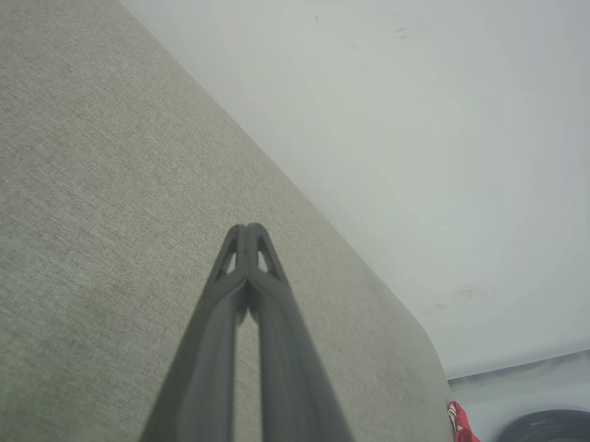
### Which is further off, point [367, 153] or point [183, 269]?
point [367, 153]

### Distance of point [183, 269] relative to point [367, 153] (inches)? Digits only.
20.6

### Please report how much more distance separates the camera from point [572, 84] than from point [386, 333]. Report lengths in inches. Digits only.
3.8

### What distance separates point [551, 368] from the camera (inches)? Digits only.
45.9

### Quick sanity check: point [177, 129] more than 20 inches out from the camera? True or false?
False

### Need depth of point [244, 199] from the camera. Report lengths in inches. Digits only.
12.5

